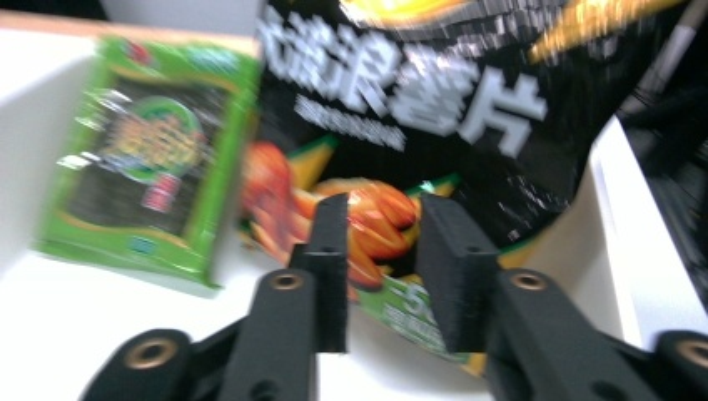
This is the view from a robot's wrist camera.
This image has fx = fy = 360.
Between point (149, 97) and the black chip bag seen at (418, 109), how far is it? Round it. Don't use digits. Seventeen centimetres.
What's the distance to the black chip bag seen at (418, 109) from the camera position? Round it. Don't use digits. Eleven centimetres.
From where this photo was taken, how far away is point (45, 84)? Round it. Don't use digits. Twenty-one centimetres.
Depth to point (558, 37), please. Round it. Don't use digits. Nine centimetres.
